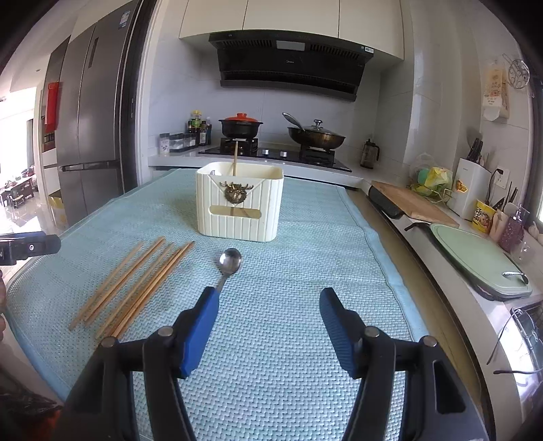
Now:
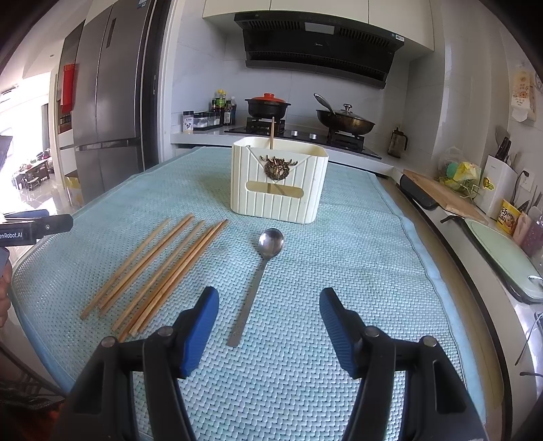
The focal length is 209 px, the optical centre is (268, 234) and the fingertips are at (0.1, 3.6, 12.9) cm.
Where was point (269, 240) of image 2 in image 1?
[228, 259]
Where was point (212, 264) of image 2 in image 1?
[178, 282]
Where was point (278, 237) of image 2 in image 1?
[235, 256]
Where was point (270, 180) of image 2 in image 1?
[230, 204]
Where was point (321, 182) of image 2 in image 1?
[277, 203]
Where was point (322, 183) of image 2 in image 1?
[279, 203]
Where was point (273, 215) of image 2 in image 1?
[236, 235]
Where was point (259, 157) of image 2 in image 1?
[218, 183]
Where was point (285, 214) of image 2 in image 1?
[246, 234]
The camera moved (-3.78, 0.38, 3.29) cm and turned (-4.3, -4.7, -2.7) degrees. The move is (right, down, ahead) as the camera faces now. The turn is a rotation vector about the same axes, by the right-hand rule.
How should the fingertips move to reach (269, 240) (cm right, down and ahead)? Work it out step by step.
Same point in image 1: (228, 259)
Lens distortion: small
Without the rotation = (228, 259) rotated by (4.3, 4.7, 2.7) degrees = (245, 242)
Parallax in x = 245 − 269 = -24 px
Pixels from centre = 245 − 268 = -23 px
Depth = (focal length × move right − pixels from centre × move ahead) / parallax = (209 × (-3.78) − (-23) × 3.29) / (-24) = (-790.02 − (-75.67)) / (-24) = -714.35 / (-24) = 29.8 cm
Right of the camera = (x − centre x) × depth / focal length = (269 − 268) × 29.8 / 209 = 0.1 cm
Down from the camera = (y − centre y) × depth / focal length = (240 − 234) × 29.8 / 209 = 0.9 cm
Offset = (right, down, depth) − fingertips = (0.1, 0.9, 29.8) − (0.1, 3.6, 12.9) = (0.0, -2.7, 16.9) cm
If I closed now, would that point be between the fingertips? no
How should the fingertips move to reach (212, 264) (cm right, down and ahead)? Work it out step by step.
Same point in image 1: (178, 282)
Lens distortion: too large to triangulate
Depth by eye ≈ 25.7 cm
Right of the camera ≈ -7.1 cm
Down from the camera ≈ 3.8 cm
Offset = (right, down, depth) − fingertips = (-7.1, 3.8, 25.7) − (0.1, 3.6, 12.9) = (-7.2, 0.2, 12.8) cm
If I closed now, would that point be between the fingertips? no
